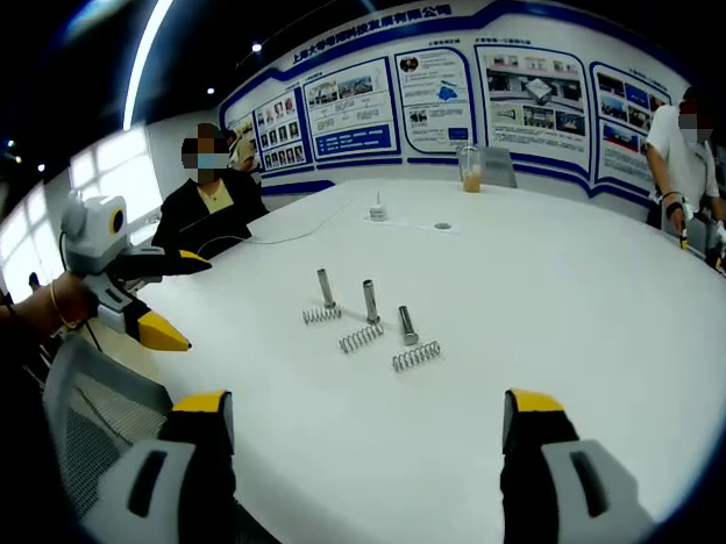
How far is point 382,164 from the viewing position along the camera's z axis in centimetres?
241.9

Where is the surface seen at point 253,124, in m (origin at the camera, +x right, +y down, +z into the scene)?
(-1.763, -2.355, 3.105)

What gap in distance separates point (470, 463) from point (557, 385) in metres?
0.123

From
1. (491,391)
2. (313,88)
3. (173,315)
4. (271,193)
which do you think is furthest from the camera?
(271,193)

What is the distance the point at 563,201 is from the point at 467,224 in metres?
0.584

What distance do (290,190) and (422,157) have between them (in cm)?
212.1

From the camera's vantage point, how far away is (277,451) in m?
0.164

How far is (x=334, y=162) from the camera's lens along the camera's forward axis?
2727 millimetres

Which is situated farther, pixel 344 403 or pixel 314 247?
pixel 314 247

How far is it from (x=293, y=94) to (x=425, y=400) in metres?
3.423

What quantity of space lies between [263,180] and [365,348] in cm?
412.0

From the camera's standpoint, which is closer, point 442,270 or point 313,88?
point 442,270

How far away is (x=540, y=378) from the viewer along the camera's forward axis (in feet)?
0.599

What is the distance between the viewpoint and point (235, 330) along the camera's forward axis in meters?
0.320

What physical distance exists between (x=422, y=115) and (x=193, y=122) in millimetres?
4298

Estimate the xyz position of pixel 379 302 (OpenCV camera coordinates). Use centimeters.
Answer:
(2.3, 4.3, 33.6)

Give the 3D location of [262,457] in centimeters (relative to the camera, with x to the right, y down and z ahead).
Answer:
(-9.2, 16.4, 15.8)

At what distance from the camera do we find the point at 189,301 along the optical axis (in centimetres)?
41.4

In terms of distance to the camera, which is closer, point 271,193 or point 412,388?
point 412,388

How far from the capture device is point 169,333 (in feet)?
0.464

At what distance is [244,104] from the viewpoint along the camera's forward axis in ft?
9.731

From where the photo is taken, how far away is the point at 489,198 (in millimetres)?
735

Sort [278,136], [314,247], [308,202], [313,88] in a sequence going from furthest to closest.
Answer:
[278,136] → [313,88] → [308,202] → [314,247]
